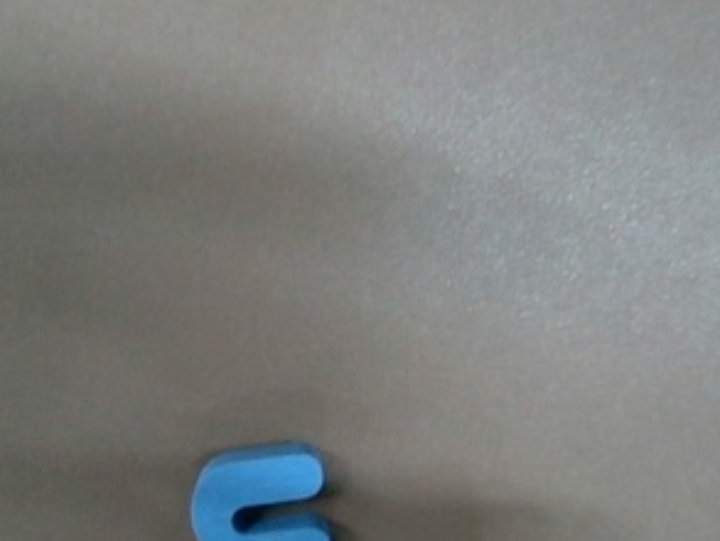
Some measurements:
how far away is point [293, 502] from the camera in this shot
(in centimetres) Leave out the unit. 17.5
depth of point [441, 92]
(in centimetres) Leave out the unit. 16.9
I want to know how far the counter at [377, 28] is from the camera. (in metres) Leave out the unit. 0.167
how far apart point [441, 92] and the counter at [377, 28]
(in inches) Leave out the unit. 0.6
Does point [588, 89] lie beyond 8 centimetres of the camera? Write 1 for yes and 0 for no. 1
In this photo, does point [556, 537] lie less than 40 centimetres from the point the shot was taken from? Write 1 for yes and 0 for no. 1
